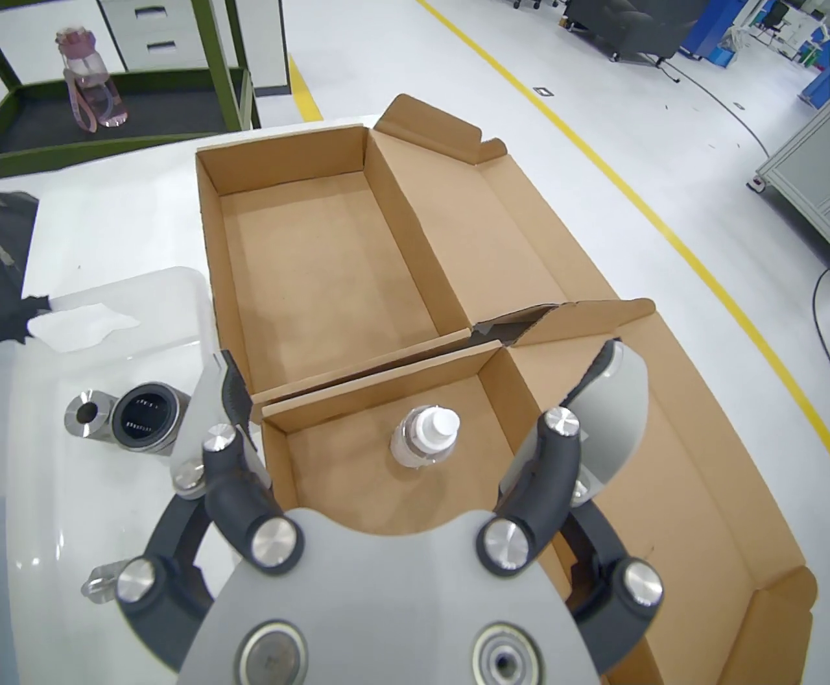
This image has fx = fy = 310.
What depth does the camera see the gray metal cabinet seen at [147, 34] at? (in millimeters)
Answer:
1217 mm
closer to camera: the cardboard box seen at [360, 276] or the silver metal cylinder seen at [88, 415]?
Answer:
the silver metal cylinder
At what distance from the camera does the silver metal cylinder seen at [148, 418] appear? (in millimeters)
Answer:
242 mm
